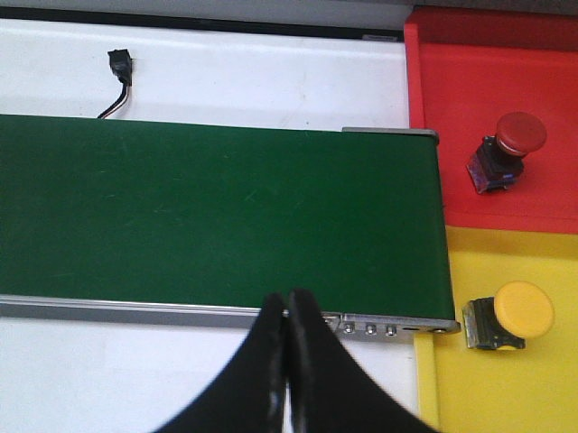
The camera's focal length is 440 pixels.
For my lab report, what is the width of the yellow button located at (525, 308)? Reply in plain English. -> A gripper closing on the yellow button located at (525, 308) needs an opening of about 3.7 centimeters.
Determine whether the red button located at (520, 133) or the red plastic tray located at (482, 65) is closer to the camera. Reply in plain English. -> In the depth comparison of the red button located at (520, 133) and the red plastic tray located at (482, 65), the closer one is the red button.
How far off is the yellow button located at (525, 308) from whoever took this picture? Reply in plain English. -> The yellow button located at (525, 308) is at a depth of 29.4 centimeters.
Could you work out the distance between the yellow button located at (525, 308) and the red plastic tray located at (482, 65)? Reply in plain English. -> From the yellow button located at (525, 308) to the red plastic tray located at (482, 65) it is 29.8 centimeters.
